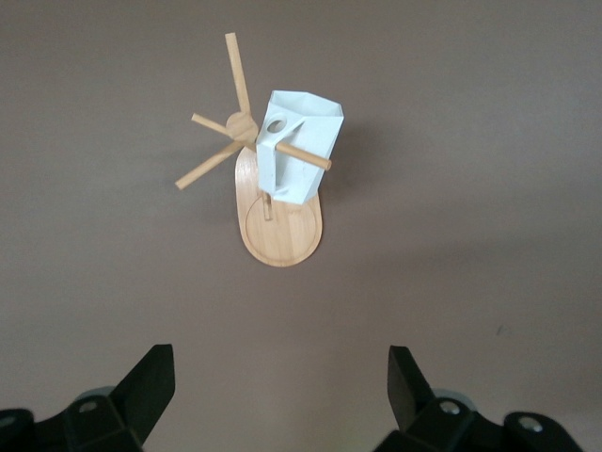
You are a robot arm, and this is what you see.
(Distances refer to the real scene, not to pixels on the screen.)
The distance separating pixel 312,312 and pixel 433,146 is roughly 346 millimetres.
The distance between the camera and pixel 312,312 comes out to 638 millimetres.
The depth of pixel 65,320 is 647 millimetres.
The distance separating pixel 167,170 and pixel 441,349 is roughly 567 millimetres.
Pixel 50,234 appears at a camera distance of 628 millimetres.
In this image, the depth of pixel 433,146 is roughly 601 millimetres.
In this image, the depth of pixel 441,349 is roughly 641 millimetres.
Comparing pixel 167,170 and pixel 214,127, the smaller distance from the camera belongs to pixel 214,127.
